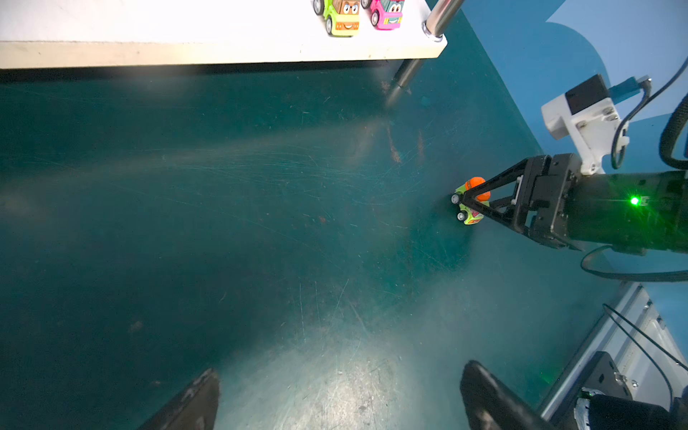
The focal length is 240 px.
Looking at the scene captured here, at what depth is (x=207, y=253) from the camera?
0.644 ft

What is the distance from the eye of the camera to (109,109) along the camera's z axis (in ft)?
0.650

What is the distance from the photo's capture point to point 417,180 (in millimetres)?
307

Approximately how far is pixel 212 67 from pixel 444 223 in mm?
304

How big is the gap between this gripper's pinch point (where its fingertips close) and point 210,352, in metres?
0.130

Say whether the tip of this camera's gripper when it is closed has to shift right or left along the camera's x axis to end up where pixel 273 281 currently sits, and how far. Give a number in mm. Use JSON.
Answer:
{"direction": "left", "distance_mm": 55}

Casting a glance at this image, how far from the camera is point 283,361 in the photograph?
0.195 meters

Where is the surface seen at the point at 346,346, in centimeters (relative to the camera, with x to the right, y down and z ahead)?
(0.7, 9.2, 21.7)

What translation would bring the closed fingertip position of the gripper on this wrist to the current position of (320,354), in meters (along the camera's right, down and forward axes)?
(-0.015, 0.043, 0.113)

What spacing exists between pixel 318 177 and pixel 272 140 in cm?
5.8

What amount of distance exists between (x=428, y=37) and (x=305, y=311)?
1.046ft

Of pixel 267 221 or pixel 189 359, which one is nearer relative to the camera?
pixel 189 359

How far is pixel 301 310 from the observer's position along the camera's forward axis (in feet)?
0.693

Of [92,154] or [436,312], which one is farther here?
[436,312]

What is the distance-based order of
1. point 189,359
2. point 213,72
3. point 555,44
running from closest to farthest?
1. point 189,359
2. point 213,72
3. point 555,44

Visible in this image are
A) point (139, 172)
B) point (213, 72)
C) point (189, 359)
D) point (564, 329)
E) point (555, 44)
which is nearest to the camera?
point (189, 359)

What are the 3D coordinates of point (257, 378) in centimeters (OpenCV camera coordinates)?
(-6.2, 10.2, 18.5)

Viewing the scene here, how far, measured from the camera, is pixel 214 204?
208 millimetres

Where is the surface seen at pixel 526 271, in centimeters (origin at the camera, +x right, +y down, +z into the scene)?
(26.4, 4.5, 33.7)

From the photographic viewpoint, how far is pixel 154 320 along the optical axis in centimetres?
17.2

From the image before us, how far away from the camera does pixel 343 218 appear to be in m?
0.251

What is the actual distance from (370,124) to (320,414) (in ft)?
0.956

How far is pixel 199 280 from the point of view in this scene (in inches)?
7.44

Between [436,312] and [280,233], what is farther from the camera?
[436,312]

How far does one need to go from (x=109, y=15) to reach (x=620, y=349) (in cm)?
67.7

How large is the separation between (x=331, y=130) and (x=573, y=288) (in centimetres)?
42.3

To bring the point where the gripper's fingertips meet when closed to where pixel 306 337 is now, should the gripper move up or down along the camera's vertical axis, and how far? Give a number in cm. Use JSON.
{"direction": "down", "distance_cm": 2.9}
